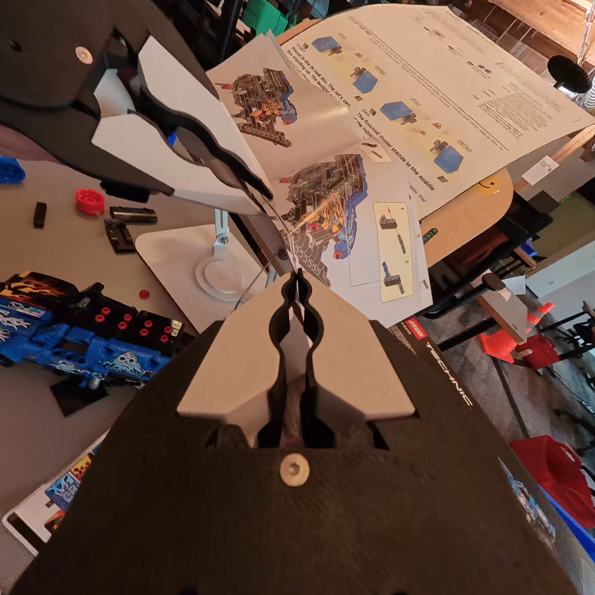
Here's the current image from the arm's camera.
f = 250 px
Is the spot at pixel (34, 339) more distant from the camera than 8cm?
Yes
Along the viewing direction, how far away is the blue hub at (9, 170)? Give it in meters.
0.301
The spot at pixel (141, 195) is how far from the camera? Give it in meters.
0.152
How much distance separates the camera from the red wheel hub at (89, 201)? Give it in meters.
0.335
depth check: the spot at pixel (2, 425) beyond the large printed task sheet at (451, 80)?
No
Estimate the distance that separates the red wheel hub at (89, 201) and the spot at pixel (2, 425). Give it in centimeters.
27.3
